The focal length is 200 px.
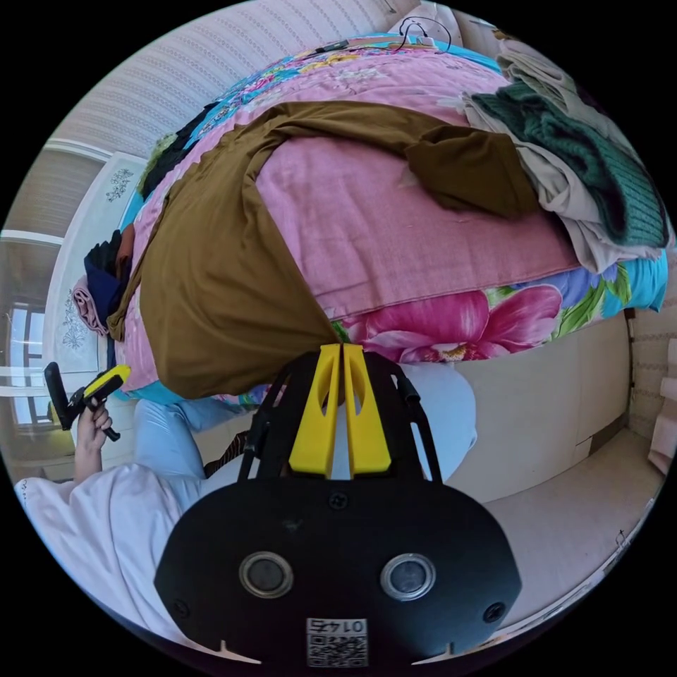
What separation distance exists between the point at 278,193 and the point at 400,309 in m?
0.184

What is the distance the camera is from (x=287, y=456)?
0.060m

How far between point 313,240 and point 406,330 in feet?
0.367

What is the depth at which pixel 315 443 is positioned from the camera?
0.065m

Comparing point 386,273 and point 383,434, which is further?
point 386,273

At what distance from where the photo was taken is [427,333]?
15.0 cm

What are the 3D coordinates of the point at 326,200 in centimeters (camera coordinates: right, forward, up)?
(-0.8, 15.2, 13.1)

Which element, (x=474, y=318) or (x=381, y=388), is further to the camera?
(x=474, y=318)

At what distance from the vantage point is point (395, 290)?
0.141 m

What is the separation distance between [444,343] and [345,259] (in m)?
0.107

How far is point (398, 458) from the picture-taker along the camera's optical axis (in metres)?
0.059

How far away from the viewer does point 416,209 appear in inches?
5.00

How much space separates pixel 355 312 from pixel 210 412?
0.609 meters

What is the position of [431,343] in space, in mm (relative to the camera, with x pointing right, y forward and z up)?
(81, 156, 2)

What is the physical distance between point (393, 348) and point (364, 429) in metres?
0.113

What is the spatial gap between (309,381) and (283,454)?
37mm

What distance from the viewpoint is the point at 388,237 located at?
13.5 cm

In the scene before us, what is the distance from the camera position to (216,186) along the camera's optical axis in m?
0.208

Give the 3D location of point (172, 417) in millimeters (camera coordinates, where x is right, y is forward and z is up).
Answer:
(-426, 391, -188)

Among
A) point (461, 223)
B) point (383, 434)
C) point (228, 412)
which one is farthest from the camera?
point (228, 412)

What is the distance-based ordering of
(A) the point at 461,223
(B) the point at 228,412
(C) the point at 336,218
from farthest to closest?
(B) the point at 228,412
(C) the point at 336,218
(A) the point at 461,223

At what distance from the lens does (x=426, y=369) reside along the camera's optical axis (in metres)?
0.165
